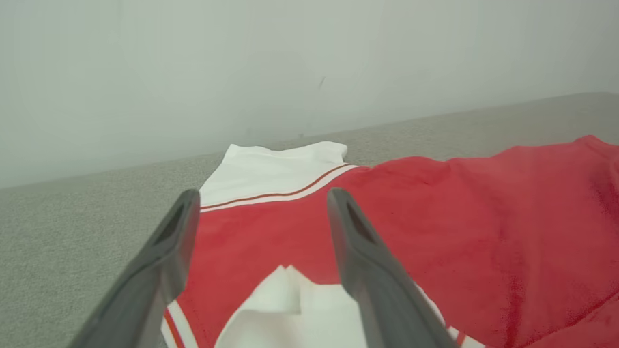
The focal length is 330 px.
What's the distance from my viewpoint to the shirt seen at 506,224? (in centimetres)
Around 27.8 cm.
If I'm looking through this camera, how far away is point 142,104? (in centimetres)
Roughly 43.5 cm from the viewpoint.
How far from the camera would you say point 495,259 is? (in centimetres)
The depth is 24.7 cm.
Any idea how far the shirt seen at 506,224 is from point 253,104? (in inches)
About 13.9 in apart.
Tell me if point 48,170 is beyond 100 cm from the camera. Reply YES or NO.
NO
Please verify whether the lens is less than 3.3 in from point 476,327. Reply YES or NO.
NO
